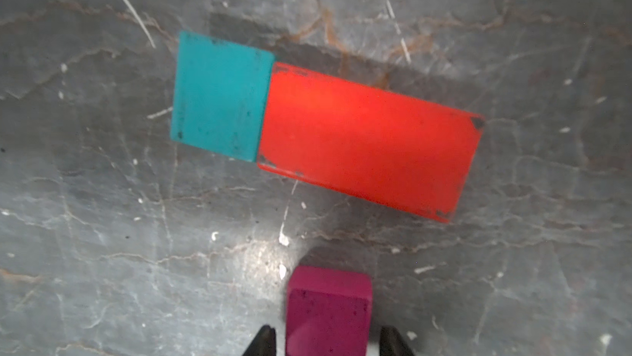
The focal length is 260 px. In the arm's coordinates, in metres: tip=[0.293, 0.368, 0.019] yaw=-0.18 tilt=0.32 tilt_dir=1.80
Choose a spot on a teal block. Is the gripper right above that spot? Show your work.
Teal block: at (221, 95)
Spot straight below the gripper: (332, 337)
Offset right in the image ≈ -0.032 m
Offset up in the image ≈ 0.079 m
Image right, in the arm's axes = (cos(yaw), sin(yaw)) = (cos(-0.18), sin(-0.18)) = (0.984, -0.179)
Image up, in the arm's axes = (-sin(yaw), cos(yaw)) = (0.179, 0.984)
Move = offset right × image right + offset up × image up = -0.032 × (0.984, -0.179) + 0.079 × (0.179, 0.984) = (-0.017, 0.083) m
New position = tip + move = (0.293, 0.368) + (-0.017, 0.083) = (0.276, 0.451) m
Length of the move = √((-0.017)² + 0.083²) = 0.085 m
Lined up (within 0.02 m)? 0.085 ≥ 0.02, so no
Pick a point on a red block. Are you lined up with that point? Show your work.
Red block: at (368, 139)
Spot straight below the gripper: (332, 337)
Offset right in the image ≈ 0.011 m
Offset up in the image ≈ 0.067 m
Image right, in the arm's axes = (cos(yaw), sin(yaw)) = (cos(-0.18), sin(-0.18)) = (0.984, -0.179)
Image up, in the arm's axes = (-sin(yaw), cos(yaw)) = (0.179, 0.984)
Move = offset right × image right + offset up × image up = 0.011 × (0.984, -0.179) + 0.067 × (0.179, 0.984) = (0.023, 0.064) m
New position = tip + move = (0.293, 0.368) + (0.023, 0.064) = (0.316, 0.432) m
Length of the move = √(0.023² + 0.064²) = 0.068 m
Lined up (within 0.02 m)? 0.068 ≥ 0.02, so no
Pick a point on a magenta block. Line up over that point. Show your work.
Magenta block: at (329, 298)
Spot straight below the gripper: (332, 337)
Offset right in the image ≈ 0.000 m
Offset up in the image ≈ 0.019 m
Image right, in the arm's axes = (cos(yaw), sin(yaw)) = (cos(-0.18), sin(-0.18)) = (0.984, -0.179)
Image up, in the arm's axes = (-sin(yaw), cos(yaw)) = (0.179, 0.984)
Move = offset right × image right + offset up × image up = 0.000 × (0.984, -0.179) + 0.019 × (0.179, 0.984) = (0.003, 0.019) m
New position = tip + move = (0.293, 0.368) + (0.003, 0.019) = (0.296, 0.387) m
Length of the move = √(0.003² + 0.019²) = 0.019 m
Already lined up (within 0.02 m)? 0.019 < 0.02, so yes
